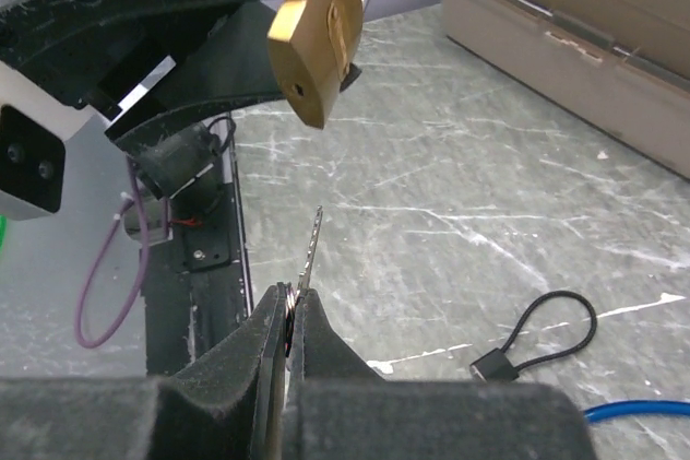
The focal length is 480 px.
Q: Is the fingertip distance to the brass padlock shorter than 40 mm? Return a boolean.
A: false
